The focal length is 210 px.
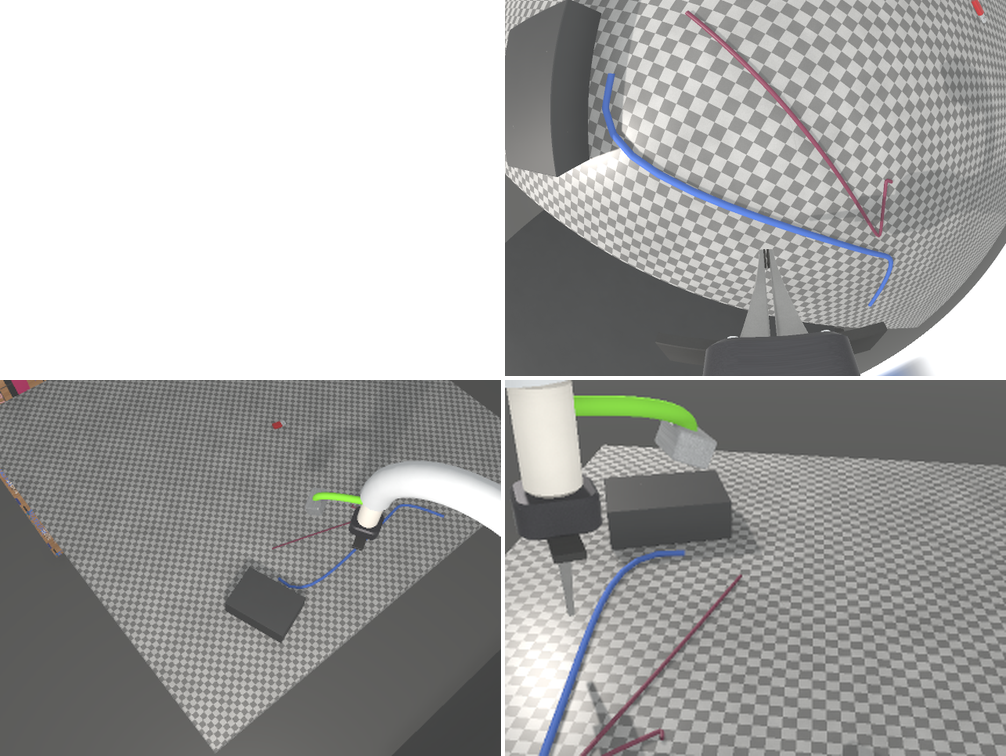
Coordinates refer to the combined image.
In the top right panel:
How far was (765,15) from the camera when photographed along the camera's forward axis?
0.371 feet

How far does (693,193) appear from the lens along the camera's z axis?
160 millimetres

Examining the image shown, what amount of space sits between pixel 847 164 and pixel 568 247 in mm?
646

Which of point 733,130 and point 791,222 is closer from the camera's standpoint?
point 733,130

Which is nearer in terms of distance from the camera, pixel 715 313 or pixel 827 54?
pixel 827 54

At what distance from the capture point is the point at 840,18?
11.3cm

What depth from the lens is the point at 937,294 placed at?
0.938 ft

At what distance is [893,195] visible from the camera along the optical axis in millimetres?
177

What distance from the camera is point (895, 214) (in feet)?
0.611

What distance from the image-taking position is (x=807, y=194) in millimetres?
172

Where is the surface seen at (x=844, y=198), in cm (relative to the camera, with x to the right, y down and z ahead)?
(8.0, 0.9, 17.5)

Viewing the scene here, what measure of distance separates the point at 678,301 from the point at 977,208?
68.2 centimetres

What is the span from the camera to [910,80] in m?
0.131

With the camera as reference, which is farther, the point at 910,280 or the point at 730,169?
the point at 910,280

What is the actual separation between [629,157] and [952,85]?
1.054 ft

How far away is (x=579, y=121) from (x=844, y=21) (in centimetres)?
22.7

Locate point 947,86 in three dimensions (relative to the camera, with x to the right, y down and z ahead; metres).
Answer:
(0.197, -0.105, 0.130)
